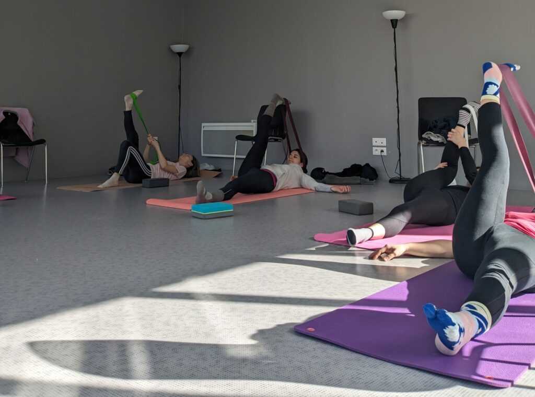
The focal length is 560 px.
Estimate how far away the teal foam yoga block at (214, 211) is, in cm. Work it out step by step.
Edge pixels: (190, 212), (233, 208)
Actual size ≈ 32.1 cm
Size in the image = √((233 - 190)² + (212 - 208)²) = 43 px
Depth = focal length · actual size / size in the image = 560 · 32.1 / 43 = 418.0 cm
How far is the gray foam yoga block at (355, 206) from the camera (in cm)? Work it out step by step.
Edge pixels: (338, 204), (373, 209)
Actual size ≈ 27.3 cm
Size in the image = √((373 - 338)² + (209 - 204)²) = 35 px
Depth = focal length · actual size / size in the image = 560 · 27.3 / 35 = 436.8 cm
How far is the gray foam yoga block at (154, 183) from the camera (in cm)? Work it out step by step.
Edge pixels: (141, 184), (169, 182)
Actual size ≈ 30.1 cm
Size in the image = √((169 - 141)² + (184 - 182)²) = 28 px
Depth = focal length · actual size / size in the image = 560 · 30.1 / 28 = 602.0 cm
